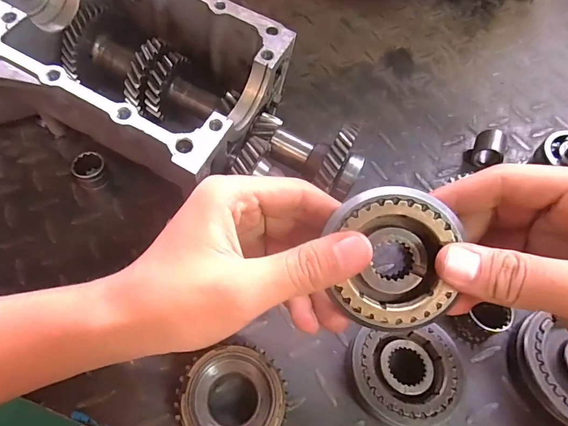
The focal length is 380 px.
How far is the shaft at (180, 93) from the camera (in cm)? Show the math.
Opposite edges: (61, 41), (356, 179)
Actual size: about 24.4 cm
Size in pixels = sqrt((356 - 61)^2 + (179 - 41)^2) = 326 px
Distance from the camera = focal length * actual size / size in pixels = 380 * 24.4 / 326 = 28.4 cm
